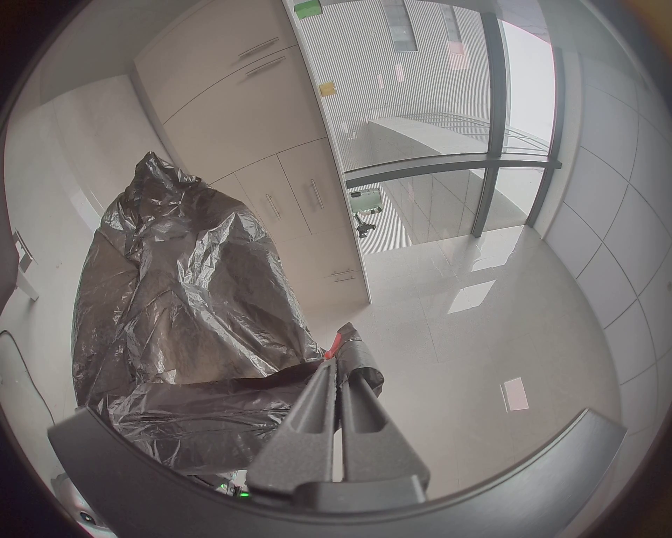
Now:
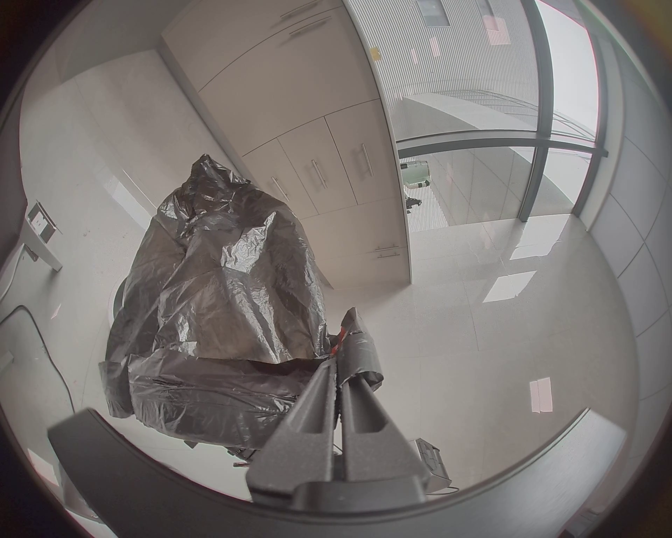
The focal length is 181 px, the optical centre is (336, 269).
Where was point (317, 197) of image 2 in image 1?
[273, 227]
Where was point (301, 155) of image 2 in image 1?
[256, 189]
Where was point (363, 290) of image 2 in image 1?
[325, 312]
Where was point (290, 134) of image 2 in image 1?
[246, 170]
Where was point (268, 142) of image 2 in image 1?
[226, 176]
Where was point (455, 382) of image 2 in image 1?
[418, 395]
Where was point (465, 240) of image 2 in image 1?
[421, 258]
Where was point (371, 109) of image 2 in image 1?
[318, 147]
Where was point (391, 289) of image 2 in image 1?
[351, 310]
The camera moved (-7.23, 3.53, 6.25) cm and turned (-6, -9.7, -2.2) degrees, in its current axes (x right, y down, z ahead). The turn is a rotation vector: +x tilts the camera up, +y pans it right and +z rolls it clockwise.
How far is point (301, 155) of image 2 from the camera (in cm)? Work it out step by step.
Same point in image 1: (256, 189)
Lens distortion: too large to triangulate
Depth by eye ≈ 70.8 cm
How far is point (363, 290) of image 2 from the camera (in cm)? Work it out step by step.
Same point in image 1: (325, 312)
Lens distortion: small
Corrected for the turn = (325, 312) rotated by (6, 9.7, 2.2) degrees = (354, 293)
Parallax in x = 354 − 363 = -9 px, too small to triangulate
Depth by eye ≈ 152.6 cm
